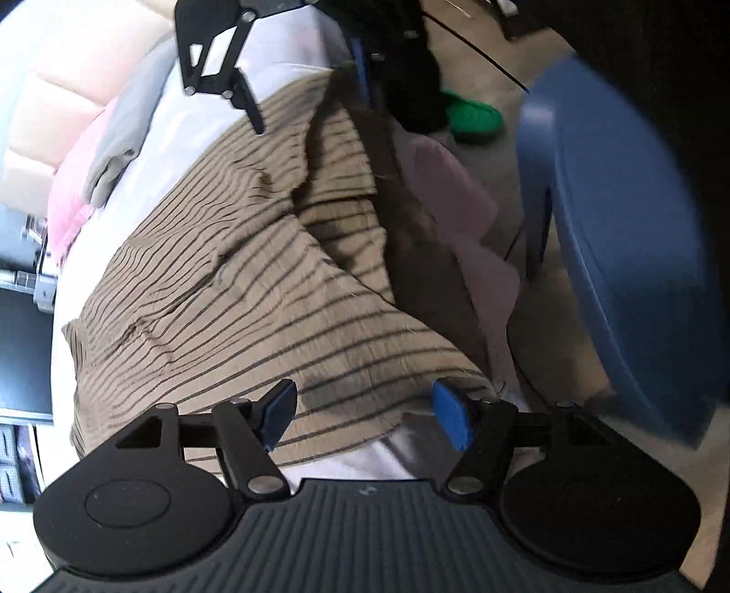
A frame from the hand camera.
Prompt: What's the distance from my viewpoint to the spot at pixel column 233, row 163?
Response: 25.6 centimeters

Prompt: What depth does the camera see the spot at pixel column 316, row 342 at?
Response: 17.9 centimeters

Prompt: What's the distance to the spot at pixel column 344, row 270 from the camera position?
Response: 18.3 centimeters

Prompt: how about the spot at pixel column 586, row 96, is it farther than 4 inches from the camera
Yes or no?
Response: Yes

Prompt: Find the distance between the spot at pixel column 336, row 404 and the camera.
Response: 17.4 centimeters

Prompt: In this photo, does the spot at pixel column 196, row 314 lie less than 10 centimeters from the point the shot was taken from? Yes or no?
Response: No

